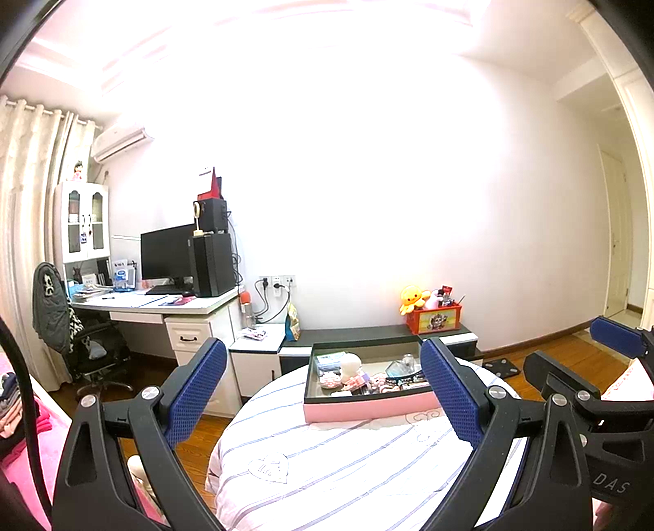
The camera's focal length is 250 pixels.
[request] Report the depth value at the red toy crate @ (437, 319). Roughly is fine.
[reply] 5 ft
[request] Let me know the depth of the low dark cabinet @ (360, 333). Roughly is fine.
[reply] 5 ft
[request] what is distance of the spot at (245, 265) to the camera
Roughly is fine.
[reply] 5 ft
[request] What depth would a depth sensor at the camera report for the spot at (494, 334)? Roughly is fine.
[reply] 5 ft
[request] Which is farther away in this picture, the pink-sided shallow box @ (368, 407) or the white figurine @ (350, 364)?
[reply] the white figurine
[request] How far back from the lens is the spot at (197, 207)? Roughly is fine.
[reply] 4 ft
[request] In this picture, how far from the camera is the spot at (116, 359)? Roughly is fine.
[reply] 4 ft
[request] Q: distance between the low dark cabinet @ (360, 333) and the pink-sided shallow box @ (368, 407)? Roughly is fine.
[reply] 4 ft
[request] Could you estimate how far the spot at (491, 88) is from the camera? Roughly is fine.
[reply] 4 ft
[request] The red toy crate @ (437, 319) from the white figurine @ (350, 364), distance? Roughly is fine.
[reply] 4 ft
